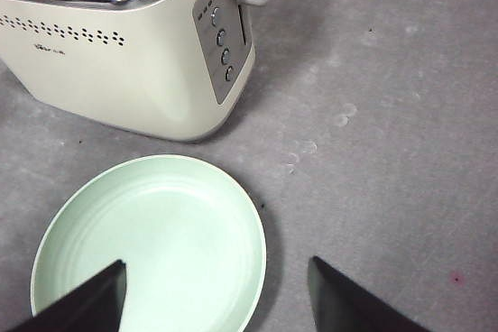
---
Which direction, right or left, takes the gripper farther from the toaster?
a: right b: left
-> a
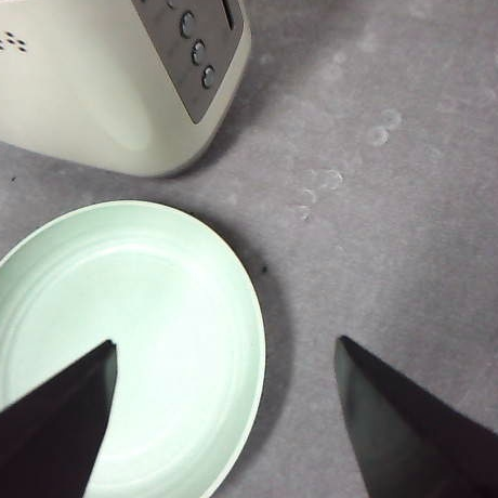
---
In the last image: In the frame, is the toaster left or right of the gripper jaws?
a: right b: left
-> b
